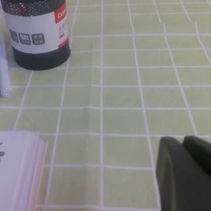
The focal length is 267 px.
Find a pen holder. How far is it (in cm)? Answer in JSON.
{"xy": [36, 35], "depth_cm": 32.1}
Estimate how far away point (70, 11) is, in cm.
47.8
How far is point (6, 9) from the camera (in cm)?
31.7
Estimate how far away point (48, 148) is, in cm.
26.7
